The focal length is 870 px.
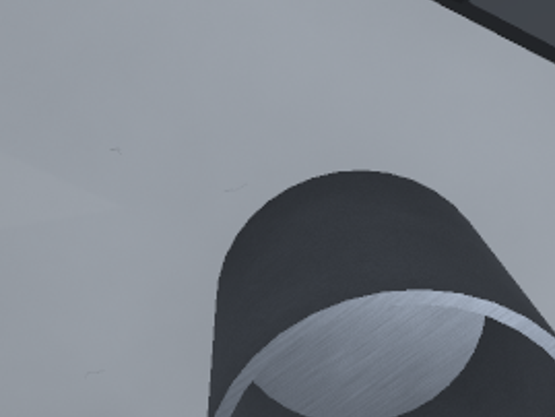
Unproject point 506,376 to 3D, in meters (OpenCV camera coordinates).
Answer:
(0.062, 0.046, 0.239)

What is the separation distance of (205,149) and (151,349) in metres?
0.07

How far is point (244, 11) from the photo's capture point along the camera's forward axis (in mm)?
237

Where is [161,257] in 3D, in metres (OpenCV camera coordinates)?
(-0.034, 0.014, 0.257)

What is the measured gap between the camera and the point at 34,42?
237mm

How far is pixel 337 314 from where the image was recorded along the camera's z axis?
6.66 inches

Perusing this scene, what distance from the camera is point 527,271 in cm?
26.3

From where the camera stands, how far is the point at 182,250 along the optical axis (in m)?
0.26

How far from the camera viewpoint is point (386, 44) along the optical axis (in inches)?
9.49

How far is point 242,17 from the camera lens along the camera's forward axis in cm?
23.7

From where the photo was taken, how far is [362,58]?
0.24 meters
